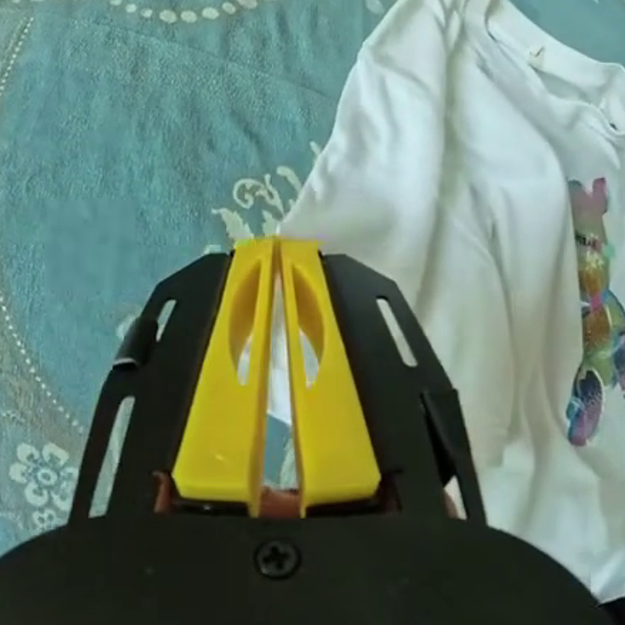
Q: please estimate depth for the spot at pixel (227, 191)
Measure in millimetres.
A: 291 millimetres.
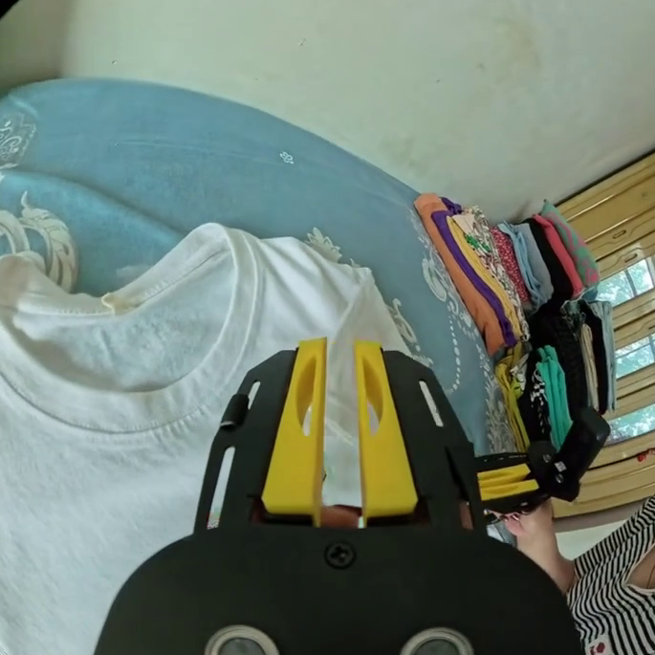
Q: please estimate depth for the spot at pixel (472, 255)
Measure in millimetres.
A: 733 millimetres.
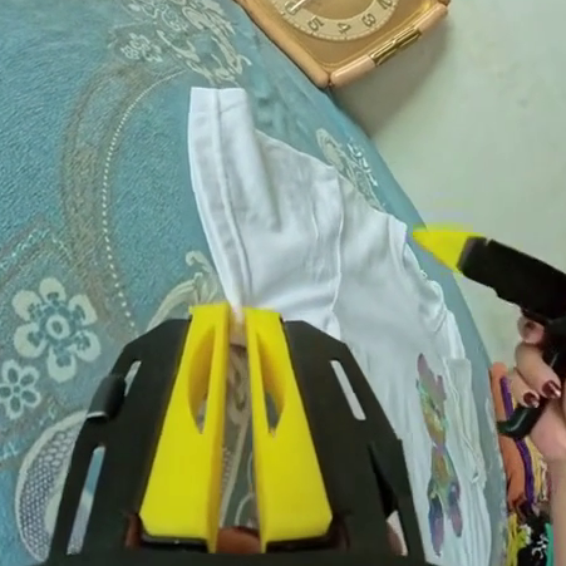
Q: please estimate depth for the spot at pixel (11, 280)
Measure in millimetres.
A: 149 millimetres.
